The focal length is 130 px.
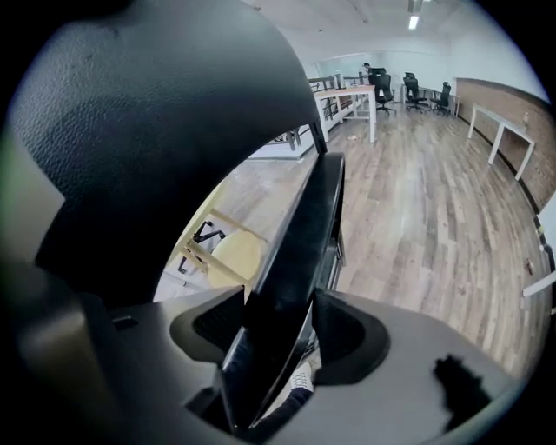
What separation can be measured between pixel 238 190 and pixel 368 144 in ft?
6.171

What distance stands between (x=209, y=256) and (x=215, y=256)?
36.3 centimetres

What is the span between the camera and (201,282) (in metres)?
1.029

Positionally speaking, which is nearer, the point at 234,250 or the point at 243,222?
the point at 234,250

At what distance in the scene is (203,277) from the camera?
3.468 feet

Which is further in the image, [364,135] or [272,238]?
[364,135]

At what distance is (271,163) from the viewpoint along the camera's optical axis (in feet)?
6.108

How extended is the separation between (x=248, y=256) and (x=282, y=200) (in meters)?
0.746

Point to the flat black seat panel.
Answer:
(304, 235)

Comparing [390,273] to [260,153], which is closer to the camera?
[390,273]

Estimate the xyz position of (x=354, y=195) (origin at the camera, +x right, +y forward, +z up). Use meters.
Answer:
(0.624, 1.009, 0.230)

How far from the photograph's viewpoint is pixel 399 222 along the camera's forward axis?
0.746 meters

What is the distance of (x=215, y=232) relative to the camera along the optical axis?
47.99 inches

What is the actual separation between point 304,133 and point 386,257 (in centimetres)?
219.4

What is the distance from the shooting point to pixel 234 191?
174.1cm

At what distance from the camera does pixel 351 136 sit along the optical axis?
5.517ft

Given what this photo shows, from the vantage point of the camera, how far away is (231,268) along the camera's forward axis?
66.9 cm

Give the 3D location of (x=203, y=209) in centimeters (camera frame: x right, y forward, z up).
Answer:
(-16.6, 25.8, 3.1)
